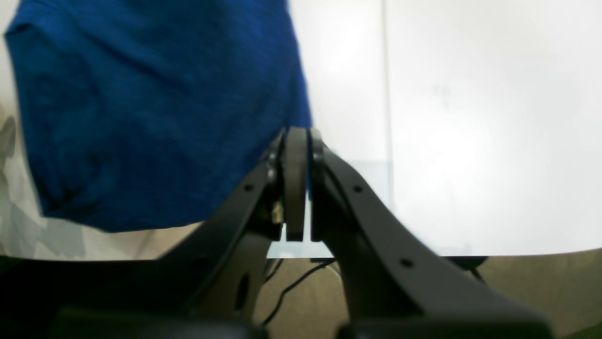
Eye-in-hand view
Work out how far the t-shirt at pixel (x=155, y=108) is from the camera's viewpoint. Around 20.6 centimetres.
Tell me how far it is between the t-shirt at pixel (x=155, y=108) and the spot at pixel (x=492, y=137). Around 24.8 centimetres.
Can you tell how far the spot at pixel (x=486, y=250) is from the camera? Around 19.1 centimetres.
Can you tell how far the spot at pixel (x=492, y=137) is from the camera? Around 17.0 centimetres.
Depth estimate for the spot at pixel (x=593, y=175), please. Around 16.5 centimetres.
The spot at pixel (x=216, y=233) and the spot at pixel (x=404, y=104): which is further from the camera? The spot at pixel (x=404, y=104).
What is the distance between the camera and the spot at pixel (x=77, y=22)? Around 19.6 centimetres.
